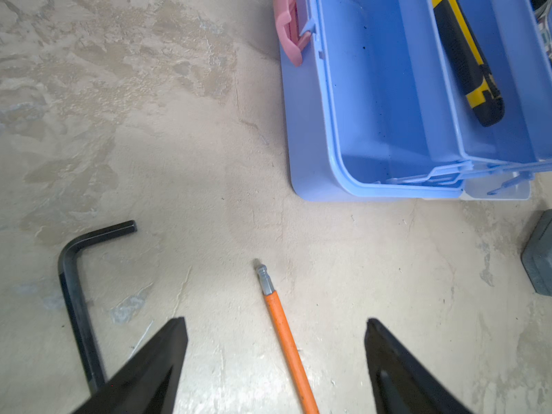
distance camera to the spot at (292, 109)	20.9 cm
front-most of the spot at (170, 42), the spot at (129, 261)	The spot at (129, 261)
nearest to cam (the spot at (511, 394)|the spot at (156, 284))	The spot at (156, 284)
the spot at (301, 246) camera distance	21.3 cm
range the spot at (156, 284) to the spot at (129, 261)	2.3 cm
depth reading for the spot at (404, 343)	24.5 cm
straight-line distance the spot at (301, 246) to the spot at (511, 394)	34.3 cm
